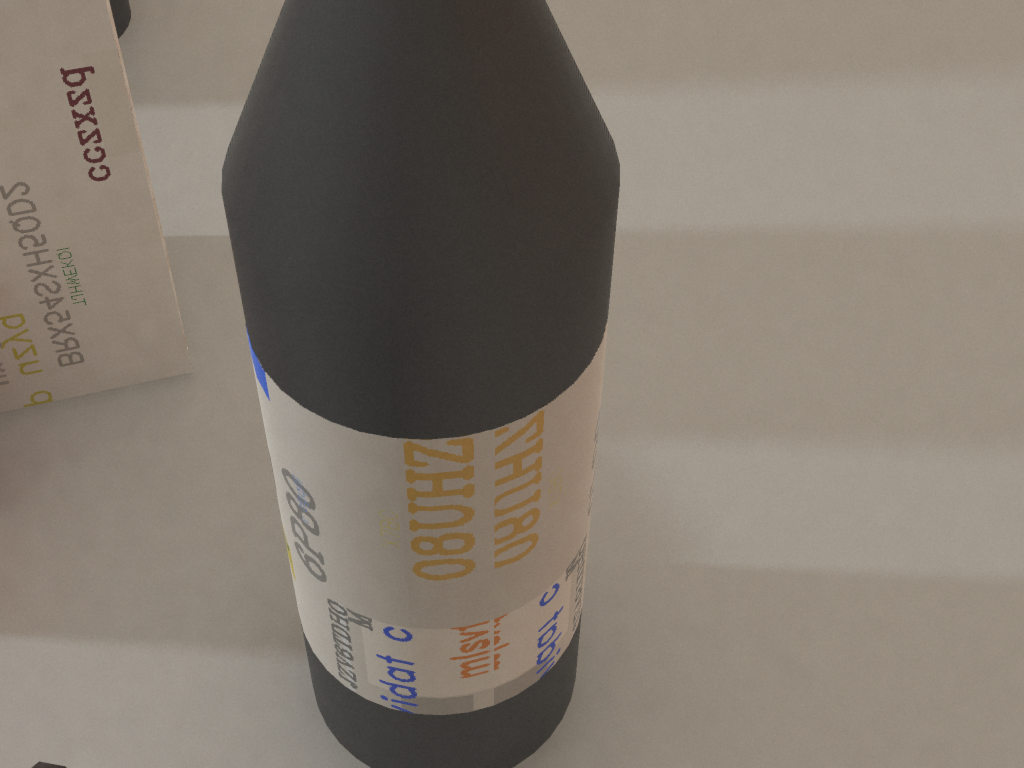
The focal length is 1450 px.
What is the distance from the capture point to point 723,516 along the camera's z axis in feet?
1.488

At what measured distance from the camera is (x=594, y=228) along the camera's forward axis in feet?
0.869

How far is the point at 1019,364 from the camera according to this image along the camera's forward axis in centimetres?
49.7

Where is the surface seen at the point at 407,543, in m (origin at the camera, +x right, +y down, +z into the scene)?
(-0.022, 0.034, 0.307)

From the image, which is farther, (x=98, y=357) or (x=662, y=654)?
(x=98, y=357)

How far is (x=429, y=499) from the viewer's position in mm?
295

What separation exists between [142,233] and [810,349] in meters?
0.225

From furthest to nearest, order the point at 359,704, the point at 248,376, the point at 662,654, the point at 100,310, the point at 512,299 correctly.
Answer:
the point at 248,376 > the point at 100,310 > the point at 662,654 > the point at 359,704 > the point at 512,299

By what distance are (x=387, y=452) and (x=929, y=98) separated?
38.6 centimetres

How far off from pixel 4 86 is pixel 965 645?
1.024 feet

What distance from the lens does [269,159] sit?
254 millimetres

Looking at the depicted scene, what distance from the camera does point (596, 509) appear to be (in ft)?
1.492

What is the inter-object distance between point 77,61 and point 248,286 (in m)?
0.149

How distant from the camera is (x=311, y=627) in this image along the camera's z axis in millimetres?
363

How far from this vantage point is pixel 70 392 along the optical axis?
1.572 ft

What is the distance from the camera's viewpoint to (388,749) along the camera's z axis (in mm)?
383

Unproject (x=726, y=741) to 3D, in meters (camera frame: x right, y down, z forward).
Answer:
(0.060, 0.099, 0.403)

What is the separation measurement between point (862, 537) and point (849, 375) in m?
0.067

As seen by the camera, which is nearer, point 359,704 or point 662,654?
point 359,704

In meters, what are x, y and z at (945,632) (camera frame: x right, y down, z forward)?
(0.127, 0.073, 0.427)

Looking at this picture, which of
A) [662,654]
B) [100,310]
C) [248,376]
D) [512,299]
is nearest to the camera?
[512,299]

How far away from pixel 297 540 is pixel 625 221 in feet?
0.809
